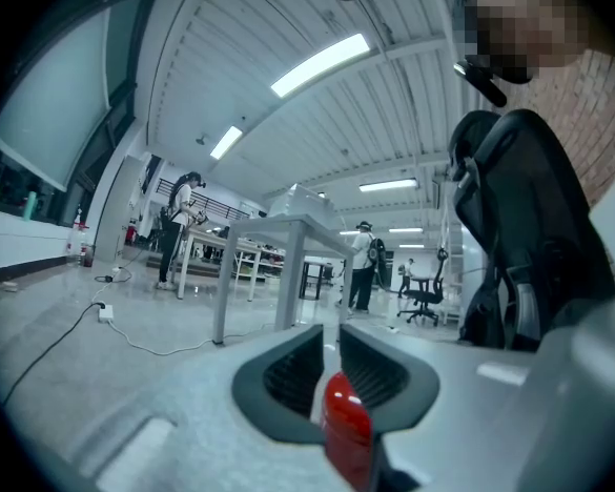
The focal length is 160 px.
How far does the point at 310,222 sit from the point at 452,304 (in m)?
2.655

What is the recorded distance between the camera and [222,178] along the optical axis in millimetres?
4147

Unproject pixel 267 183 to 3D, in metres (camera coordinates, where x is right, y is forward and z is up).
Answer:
(-1.111, 4.197, 1.709)

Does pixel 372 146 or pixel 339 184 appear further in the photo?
pixel 339 184

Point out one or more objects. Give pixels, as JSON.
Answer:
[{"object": "table", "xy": [283, 239]}]

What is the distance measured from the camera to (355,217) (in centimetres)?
457.9

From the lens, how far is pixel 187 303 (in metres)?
1.355

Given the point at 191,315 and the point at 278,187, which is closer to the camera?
the point at 191,315

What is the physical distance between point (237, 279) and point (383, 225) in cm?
428.2

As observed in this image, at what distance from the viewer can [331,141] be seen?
2.481m

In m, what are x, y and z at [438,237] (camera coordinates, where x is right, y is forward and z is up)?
(3.645, 3.578, 0.273)

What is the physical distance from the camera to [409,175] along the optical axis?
268.3 centimetres

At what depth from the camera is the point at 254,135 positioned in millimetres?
2478

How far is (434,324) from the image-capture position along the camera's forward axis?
1527mm

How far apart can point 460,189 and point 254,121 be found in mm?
3029

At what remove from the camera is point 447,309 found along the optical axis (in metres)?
1.510

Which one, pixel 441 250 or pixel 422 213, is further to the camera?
pixel 422 213

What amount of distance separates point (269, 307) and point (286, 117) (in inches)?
110.22
